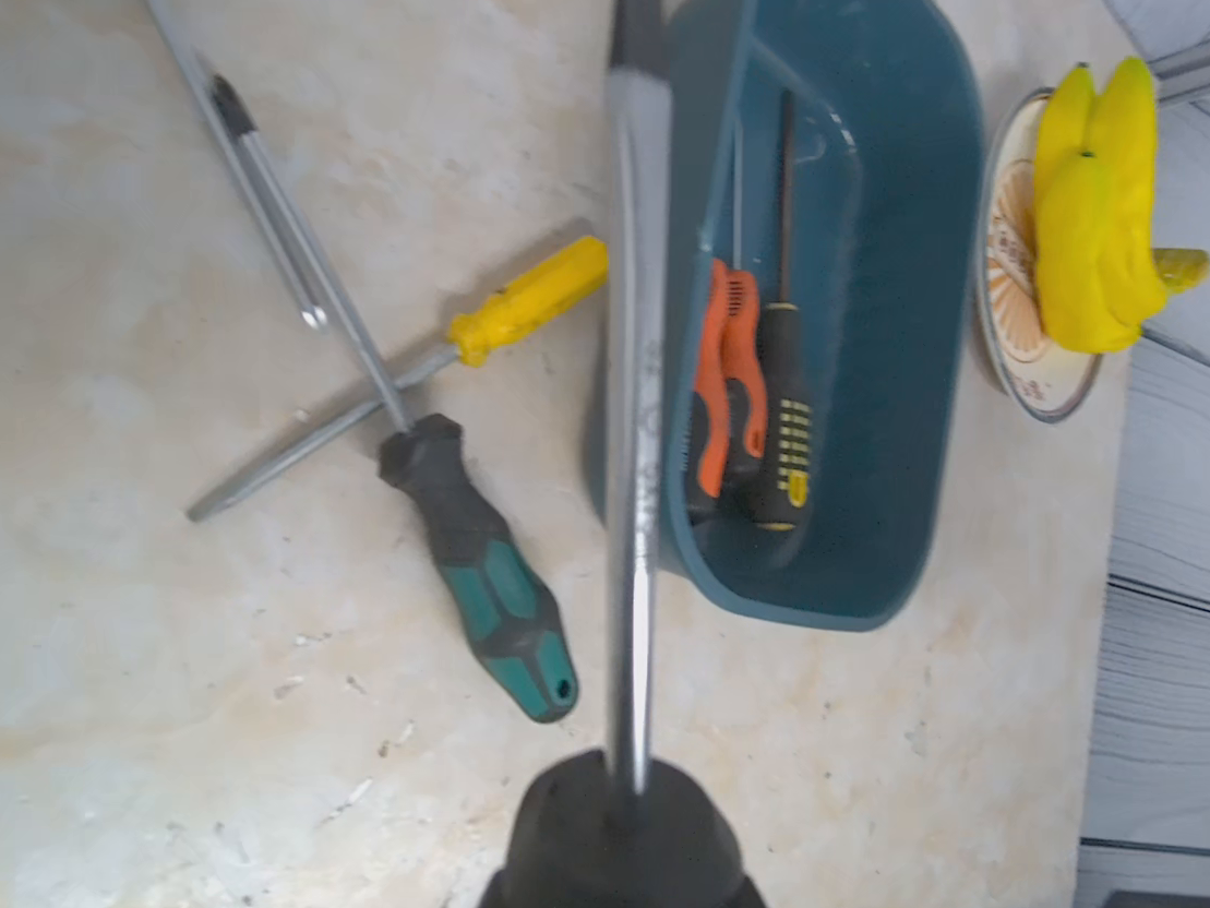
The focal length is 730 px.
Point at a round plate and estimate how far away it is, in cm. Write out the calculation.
Pixel: (1043, 373)
Opposite edges: (1000, 130), (1055, 421)
Size in the image = √((1055 − 1000)² + (421 − 130)²) = 296 px
Physical size ≈ 18.9 cm
Depth = focal length × physical size ÷ size in the image = 730 × 18.9 ÷ 296 = 46.6 cm
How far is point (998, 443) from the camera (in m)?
0.500
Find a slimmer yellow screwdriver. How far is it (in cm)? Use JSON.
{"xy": [570, 274], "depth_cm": 26.0}
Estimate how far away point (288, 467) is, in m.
0.221
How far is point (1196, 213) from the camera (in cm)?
64.3
